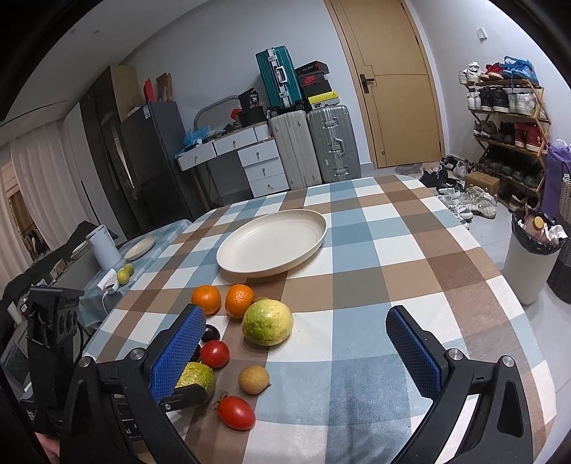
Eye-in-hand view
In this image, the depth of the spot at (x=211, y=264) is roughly 0.45 m.
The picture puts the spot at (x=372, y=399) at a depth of 0.17 m.
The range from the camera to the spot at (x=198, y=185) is 2.58 m.
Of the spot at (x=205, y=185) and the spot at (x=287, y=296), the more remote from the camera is the spot at (x=205, y=185).
